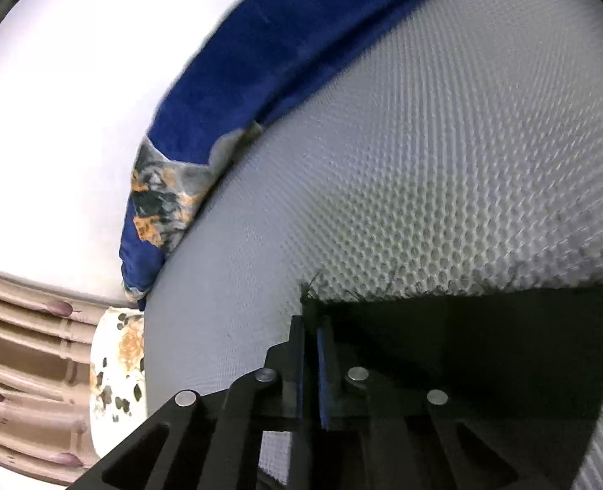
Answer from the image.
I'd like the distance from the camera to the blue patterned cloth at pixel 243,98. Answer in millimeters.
200 millimeters
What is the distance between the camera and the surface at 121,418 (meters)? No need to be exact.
0.51 meters
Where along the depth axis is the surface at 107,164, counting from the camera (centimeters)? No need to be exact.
34 centimeters
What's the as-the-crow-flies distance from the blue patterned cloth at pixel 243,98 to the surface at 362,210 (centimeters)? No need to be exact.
15 centimeters
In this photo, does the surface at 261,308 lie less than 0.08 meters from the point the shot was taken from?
no
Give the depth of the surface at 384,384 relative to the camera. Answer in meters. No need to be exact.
0.07 meters
